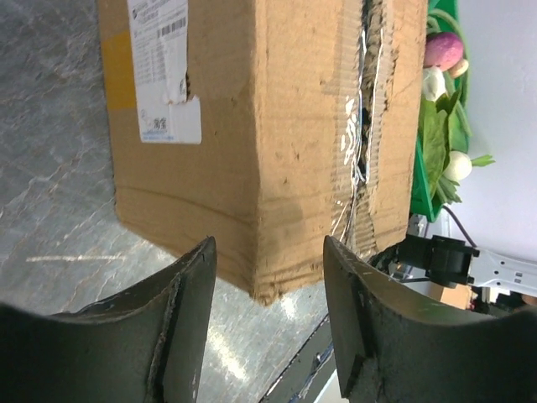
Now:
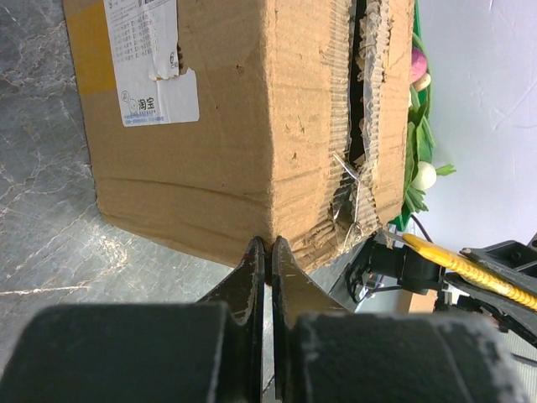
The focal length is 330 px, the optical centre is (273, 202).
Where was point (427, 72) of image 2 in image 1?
[464, 58]
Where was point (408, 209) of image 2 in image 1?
[439, 200]
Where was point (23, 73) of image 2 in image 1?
[70, 66]
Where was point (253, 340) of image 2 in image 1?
on the gripper
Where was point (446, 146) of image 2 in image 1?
[484, 135]
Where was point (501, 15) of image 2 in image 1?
out of view
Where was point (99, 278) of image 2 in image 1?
[133, 251]
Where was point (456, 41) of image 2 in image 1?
[499, 23]
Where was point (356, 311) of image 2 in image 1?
on the gripper
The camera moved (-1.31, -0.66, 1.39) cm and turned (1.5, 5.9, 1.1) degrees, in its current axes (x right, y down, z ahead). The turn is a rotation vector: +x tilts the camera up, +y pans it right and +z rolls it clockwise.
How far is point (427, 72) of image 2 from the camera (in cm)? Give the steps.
In image 1: (464, 58)
Lens distortion: small
With the camera's turn undone = (464, 58) rotated by (-1.5, -5.9, -1.1) degrees = (417, 72)
Parallax in x = 417 - 427 = -10 px
Pixels from centre = 417 - 273 = 144 px
Depth = (focal length × move right - pixels from centre × move ahead) / parallax = (330 × (-1.31) - 144 × 1.39) / (-10) = (-432.3 - 200.16) / (-10) = -632.46 / (-10) = 63.2 cm
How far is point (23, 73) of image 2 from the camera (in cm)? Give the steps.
In image 1: (70, 66)
Lens distortion: small
With the camera's turn undone = (70, 66) rotated by (-1.5, -5.9, -1.1) degrees = (20, 71)
Parallax in x = 20 - 23 = -3 px, too small to triangulate
Depth ≈ 20.1 cm
